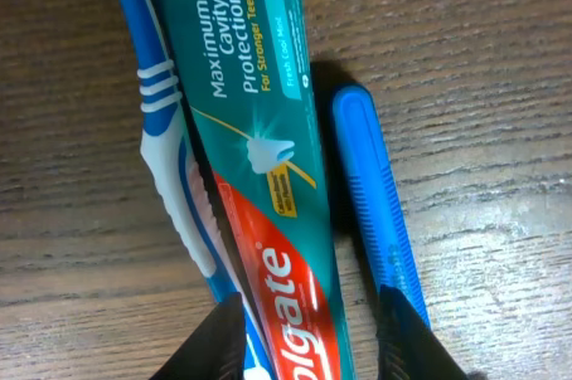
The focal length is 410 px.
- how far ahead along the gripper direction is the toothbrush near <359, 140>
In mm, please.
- It's 14 mm.
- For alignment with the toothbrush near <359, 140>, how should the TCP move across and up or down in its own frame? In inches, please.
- It's 0.6 in right and 1.5 in up.
